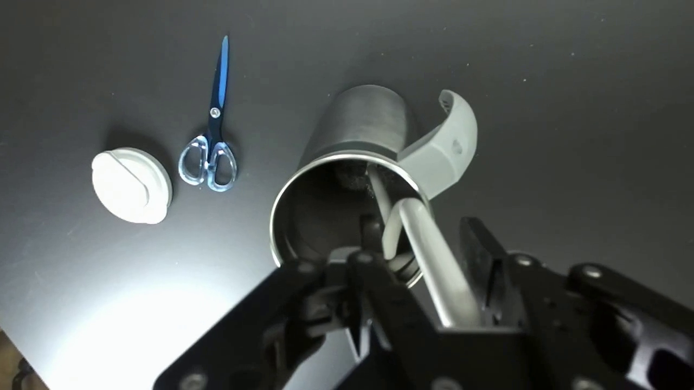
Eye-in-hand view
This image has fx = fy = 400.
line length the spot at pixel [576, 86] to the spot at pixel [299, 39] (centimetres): 27.2
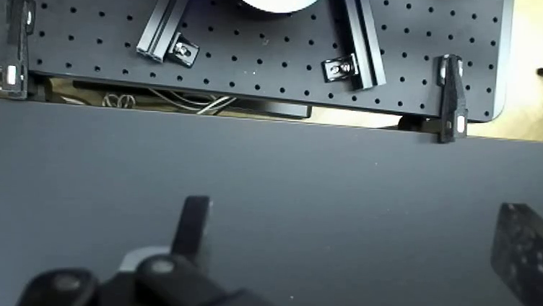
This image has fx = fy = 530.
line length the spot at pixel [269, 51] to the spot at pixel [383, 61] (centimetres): 14.1
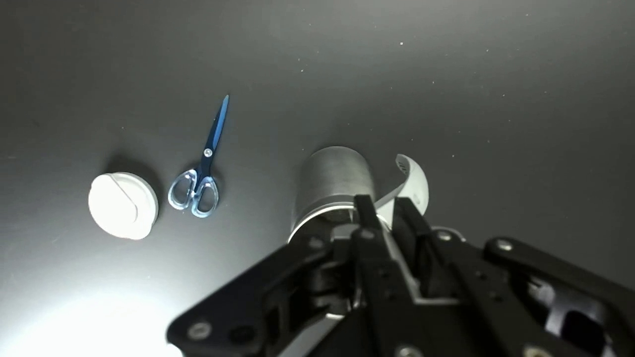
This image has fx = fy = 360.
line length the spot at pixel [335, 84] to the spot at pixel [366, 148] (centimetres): 8.9
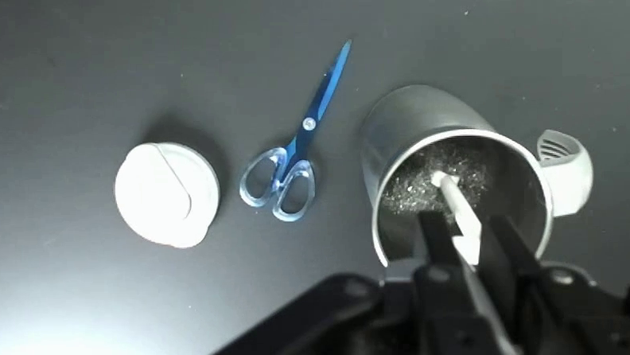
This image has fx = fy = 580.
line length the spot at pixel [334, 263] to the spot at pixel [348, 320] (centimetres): 41.8
